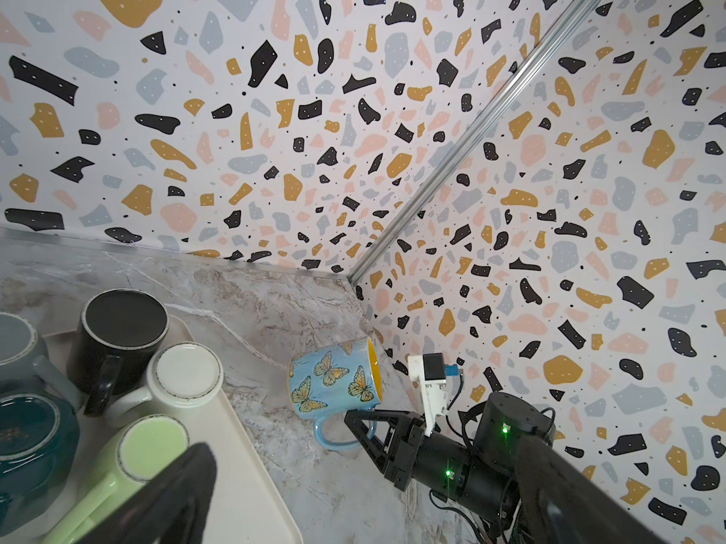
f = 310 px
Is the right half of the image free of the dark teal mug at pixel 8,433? yes
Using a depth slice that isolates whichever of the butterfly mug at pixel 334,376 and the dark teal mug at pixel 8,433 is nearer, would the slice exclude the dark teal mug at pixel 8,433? no
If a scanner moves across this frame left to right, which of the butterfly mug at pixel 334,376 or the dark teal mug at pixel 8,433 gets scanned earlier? the dark teal mug
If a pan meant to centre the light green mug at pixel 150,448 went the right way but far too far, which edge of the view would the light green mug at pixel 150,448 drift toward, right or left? right
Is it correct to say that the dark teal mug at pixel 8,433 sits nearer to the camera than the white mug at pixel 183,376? yes
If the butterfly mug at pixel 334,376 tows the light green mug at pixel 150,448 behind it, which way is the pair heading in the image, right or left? right
